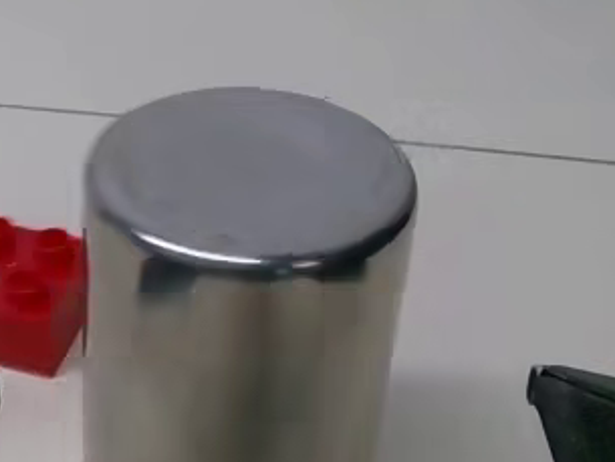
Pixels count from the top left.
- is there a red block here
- yes
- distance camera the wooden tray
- no wooden tray visible
